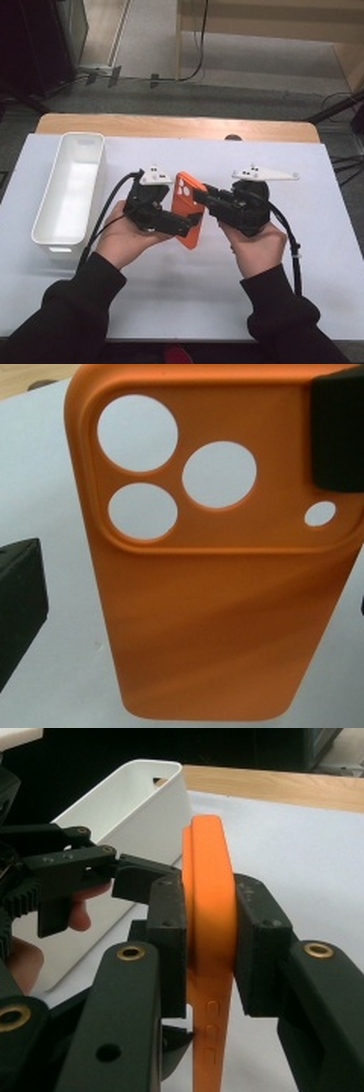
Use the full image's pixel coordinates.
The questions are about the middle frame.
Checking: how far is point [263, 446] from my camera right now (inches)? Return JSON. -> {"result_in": 2.6}
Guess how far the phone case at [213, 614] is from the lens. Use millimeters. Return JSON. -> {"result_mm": 88}
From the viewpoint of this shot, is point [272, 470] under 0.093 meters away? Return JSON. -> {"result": true}
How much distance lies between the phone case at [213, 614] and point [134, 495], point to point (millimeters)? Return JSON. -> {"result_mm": 208}
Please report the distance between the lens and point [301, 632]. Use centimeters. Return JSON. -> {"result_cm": 9.4}
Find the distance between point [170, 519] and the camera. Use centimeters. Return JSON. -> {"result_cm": 27.2}
